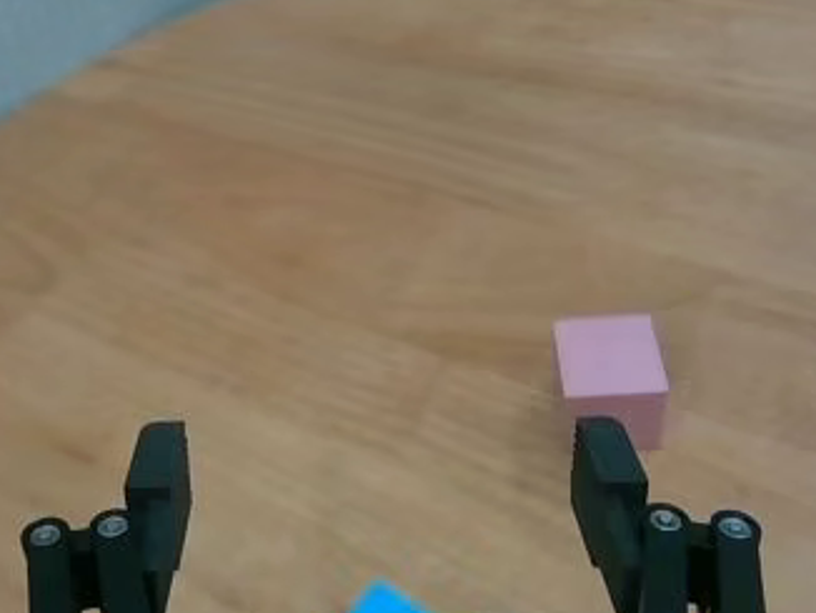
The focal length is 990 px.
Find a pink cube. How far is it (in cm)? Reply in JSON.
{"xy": [612, 364], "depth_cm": 29.8}
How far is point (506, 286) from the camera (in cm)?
36.7
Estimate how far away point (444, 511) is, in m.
0.303
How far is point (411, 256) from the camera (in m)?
0.388
